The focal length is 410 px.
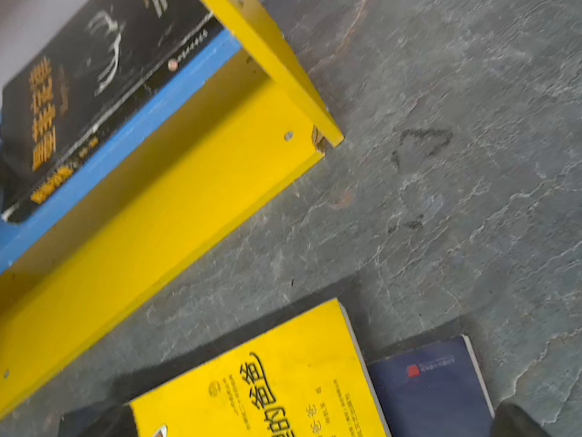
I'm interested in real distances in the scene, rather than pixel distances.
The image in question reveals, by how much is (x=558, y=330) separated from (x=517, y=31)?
0.21m

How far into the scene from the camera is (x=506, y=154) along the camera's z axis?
28.2 centimetres

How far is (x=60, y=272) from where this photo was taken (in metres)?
0.52

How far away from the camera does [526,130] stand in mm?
280

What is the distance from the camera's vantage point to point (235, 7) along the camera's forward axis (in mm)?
247

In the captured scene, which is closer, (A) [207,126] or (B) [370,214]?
(B) [370,214]

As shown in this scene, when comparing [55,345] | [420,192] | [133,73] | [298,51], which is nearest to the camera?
[133,73]

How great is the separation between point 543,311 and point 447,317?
0.183ft

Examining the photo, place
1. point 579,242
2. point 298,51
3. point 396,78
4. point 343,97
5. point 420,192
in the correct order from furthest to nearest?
point 298,51 > point 343,97 > point 396,78 > point 420,192 > point 579,242

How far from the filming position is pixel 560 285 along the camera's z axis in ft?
0.79

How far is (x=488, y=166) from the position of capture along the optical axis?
287 mm

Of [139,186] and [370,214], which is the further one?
[139,186]

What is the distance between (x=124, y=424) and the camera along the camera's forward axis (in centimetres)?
10.2

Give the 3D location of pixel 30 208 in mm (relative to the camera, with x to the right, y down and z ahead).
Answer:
(-187, -8, 309)

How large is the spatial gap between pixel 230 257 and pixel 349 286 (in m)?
0.13

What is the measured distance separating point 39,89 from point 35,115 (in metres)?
0.03

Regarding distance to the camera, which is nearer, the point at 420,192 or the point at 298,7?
the point at 420,192

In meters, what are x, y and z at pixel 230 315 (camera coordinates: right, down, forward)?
(-0.052, 0.078, 0.372)

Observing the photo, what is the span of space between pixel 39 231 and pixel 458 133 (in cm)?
32.4

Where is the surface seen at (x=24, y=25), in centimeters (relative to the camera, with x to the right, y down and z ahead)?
(-33.6, -23.1, 52.8)

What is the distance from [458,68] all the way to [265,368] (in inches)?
10.33

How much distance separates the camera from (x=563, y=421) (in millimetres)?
222

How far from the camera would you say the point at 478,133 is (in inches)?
11.74
